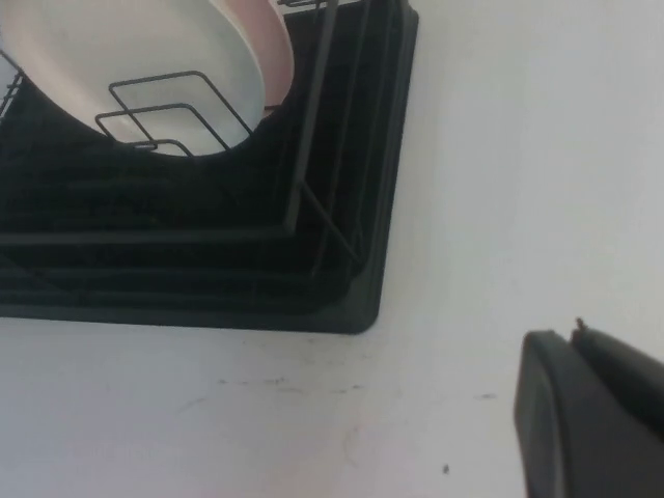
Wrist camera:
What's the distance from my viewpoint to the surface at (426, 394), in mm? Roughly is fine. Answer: 378 mm
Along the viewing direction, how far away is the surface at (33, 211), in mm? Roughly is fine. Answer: 548 mm
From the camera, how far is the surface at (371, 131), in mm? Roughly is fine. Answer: 456 mm
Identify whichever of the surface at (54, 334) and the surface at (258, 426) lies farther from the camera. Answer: the surface at (54, 334)
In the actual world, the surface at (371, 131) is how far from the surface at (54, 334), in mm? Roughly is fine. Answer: 303 mm
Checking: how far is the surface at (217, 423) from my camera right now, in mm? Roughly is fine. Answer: 418 mm
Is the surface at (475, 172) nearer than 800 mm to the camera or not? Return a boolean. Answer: true
